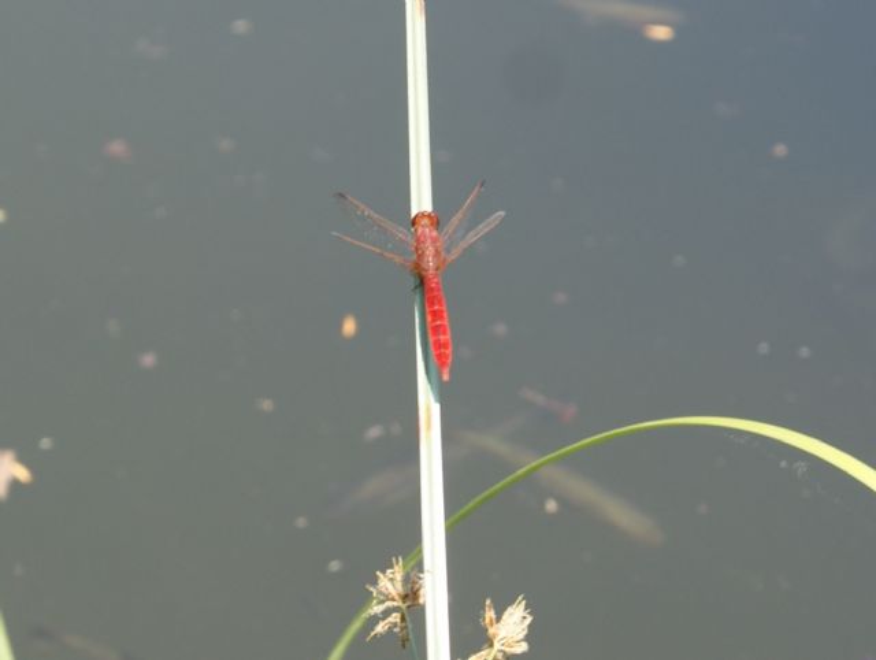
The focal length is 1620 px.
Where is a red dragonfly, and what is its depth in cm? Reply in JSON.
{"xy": [426, 259], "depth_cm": 37.0}
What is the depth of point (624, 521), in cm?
54.9
